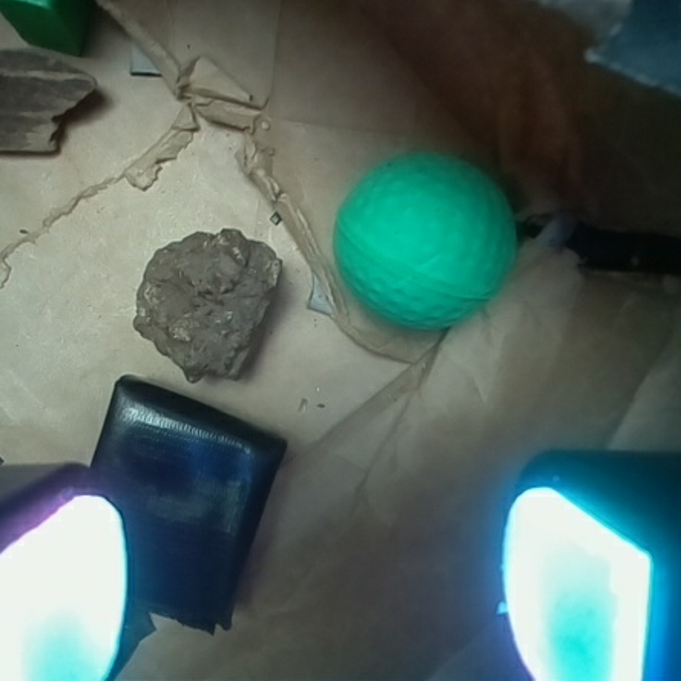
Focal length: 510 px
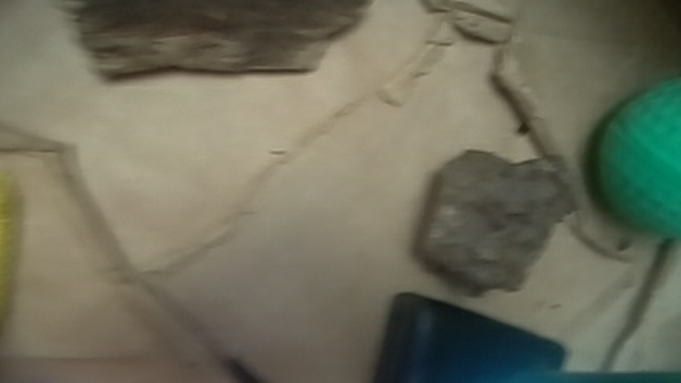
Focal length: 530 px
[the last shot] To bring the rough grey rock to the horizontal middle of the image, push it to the left.
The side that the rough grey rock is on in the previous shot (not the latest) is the left.
